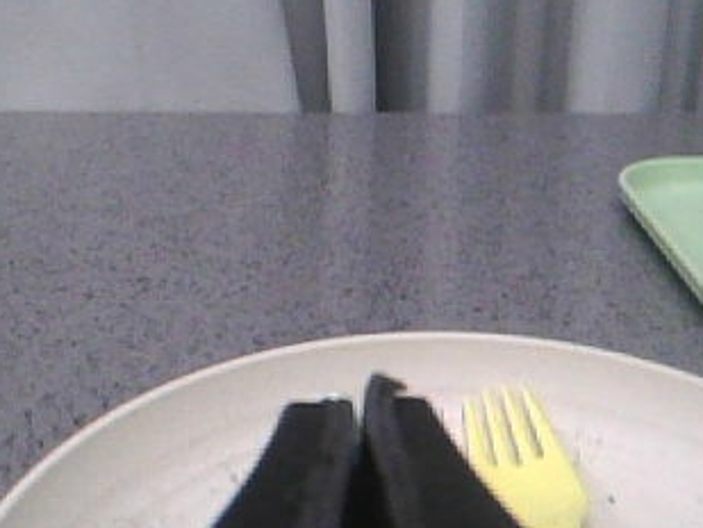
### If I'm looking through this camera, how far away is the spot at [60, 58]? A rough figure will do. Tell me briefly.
Measured from the camera, the spot at [60, 58] is 64 cm away.

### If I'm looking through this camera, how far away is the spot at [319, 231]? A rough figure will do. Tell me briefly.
Measured from the camera, the spot at [319, 231] is 47 cm away.

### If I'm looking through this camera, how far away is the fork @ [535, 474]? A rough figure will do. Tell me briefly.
Measured from the camera, the fork @ [535, 474] is 28 cm away.

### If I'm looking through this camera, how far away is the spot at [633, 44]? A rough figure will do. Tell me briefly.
Measured from the camera, the spot at [633, 44] is 64 cm away.

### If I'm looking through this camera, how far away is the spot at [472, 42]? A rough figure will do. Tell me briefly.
Measured from the camera, the spot at [472, 42] is 64 cm away.

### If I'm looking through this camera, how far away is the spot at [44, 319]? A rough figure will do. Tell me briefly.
Measured from the camera, the spot at [44, 319] is 39 cm away.

